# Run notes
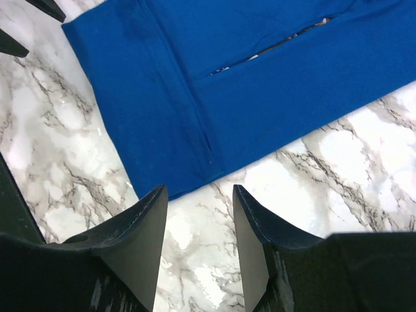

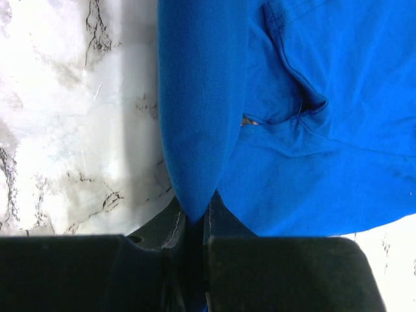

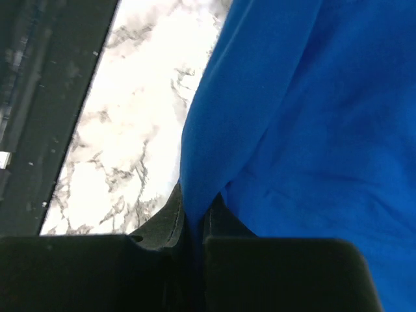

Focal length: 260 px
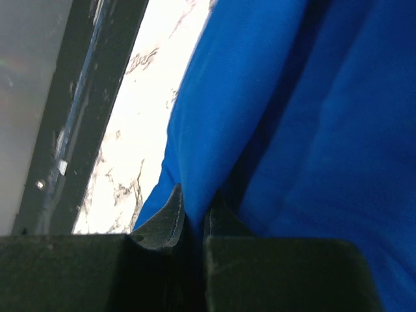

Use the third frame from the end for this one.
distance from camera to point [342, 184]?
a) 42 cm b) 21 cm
b) 21 cm
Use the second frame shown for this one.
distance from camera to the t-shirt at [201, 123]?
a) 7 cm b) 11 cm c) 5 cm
b) 11 cm
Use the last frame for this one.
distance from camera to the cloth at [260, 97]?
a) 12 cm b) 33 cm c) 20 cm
a) 12 cm
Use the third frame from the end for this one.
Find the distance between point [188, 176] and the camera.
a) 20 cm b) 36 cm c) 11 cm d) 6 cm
c) 11 cm
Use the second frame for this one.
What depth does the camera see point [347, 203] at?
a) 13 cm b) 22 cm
b) 22 cm
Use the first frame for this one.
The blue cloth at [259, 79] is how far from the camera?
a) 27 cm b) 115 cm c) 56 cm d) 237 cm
a) 27 cm
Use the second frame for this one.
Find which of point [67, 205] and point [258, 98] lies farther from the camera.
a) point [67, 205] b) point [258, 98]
b) point [258, 98]
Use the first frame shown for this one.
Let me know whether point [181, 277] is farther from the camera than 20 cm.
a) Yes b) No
a) Yes
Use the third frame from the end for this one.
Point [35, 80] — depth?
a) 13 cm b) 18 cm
a) 13 cm
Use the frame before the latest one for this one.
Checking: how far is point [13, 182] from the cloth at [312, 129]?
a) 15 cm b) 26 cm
b) 26 cm
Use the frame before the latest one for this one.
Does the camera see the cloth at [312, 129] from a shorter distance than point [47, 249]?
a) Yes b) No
b) No
